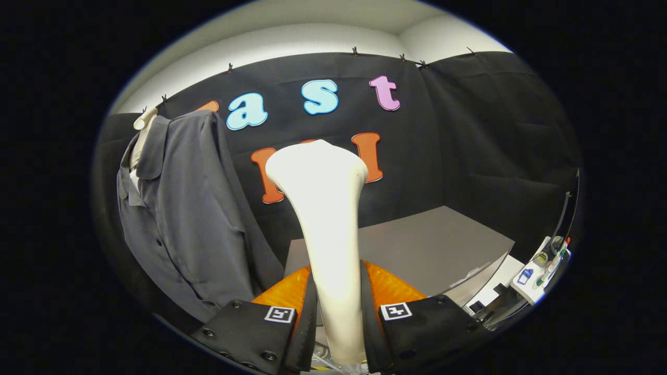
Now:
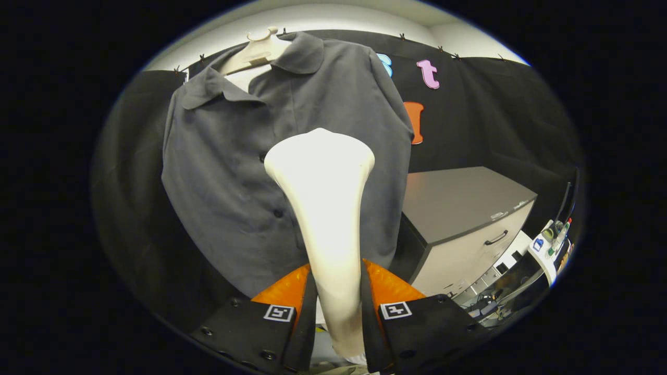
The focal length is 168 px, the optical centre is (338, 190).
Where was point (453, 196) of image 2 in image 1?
hidden
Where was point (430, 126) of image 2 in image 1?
[389, 159]
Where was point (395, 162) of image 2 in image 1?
[229, 242]
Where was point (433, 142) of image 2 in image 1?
[394, 175]
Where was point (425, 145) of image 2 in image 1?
[384, 183]
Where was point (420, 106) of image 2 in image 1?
[375, 136]
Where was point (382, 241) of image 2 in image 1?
hidden
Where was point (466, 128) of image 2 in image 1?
[437, 151]
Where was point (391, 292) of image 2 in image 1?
on the gripper
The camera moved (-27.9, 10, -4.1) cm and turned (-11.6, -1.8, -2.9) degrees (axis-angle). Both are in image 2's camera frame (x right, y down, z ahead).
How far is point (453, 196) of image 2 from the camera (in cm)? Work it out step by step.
Match in image 1: hidden, so can't triangulate
Estimated depth: about 38.4 cm
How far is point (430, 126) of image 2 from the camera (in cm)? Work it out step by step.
Match in image 1: (389, 159)
Lens distortion: too large to triangulate
Estimated depth: about 96.3 cm
